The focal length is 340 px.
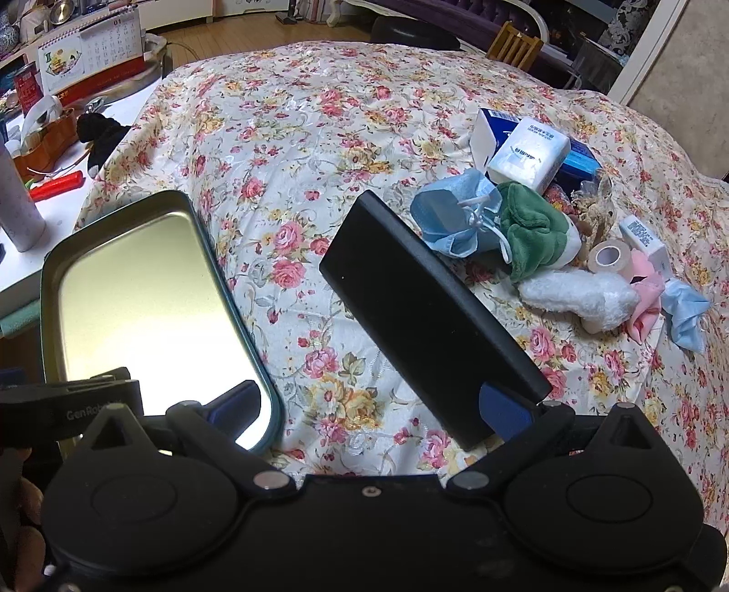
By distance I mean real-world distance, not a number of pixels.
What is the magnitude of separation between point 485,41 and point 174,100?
50.87 inches

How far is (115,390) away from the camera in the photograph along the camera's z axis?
12.1 cm

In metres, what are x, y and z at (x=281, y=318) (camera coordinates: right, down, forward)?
(-0.066, 0.012, 0.237)

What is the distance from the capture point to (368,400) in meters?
0.210

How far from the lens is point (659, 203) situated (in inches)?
16.66

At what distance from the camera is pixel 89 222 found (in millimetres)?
273

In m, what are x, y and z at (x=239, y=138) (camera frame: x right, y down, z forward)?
(-0.144, -0.175, 0.317)

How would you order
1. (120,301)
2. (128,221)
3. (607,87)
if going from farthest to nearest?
1. (607,87)
2. (128,221)
3. (120,301)

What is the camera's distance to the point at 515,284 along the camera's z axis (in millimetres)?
257

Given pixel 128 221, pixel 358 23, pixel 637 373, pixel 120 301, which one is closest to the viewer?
pixel 637 373

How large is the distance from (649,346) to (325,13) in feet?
8.105

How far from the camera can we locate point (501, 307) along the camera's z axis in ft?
0.803

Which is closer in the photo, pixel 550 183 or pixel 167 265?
pixel 550 183

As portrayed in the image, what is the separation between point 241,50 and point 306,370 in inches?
74.62

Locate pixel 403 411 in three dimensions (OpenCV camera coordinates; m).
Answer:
(0.018, 0.070, 0.207)

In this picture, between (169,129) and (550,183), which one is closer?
(550,183)

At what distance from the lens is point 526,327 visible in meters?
0.240

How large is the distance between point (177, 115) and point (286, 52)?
0.213 metres

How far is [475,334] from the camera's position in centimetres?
17.3

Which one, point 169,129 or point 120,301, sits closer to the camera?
point 120,301

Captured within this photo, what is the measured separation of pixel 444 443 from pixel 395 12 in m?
1.877

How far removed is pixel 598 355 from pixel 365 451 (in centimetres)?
20.0

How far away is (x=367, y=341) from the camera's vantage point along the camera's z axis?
225mm
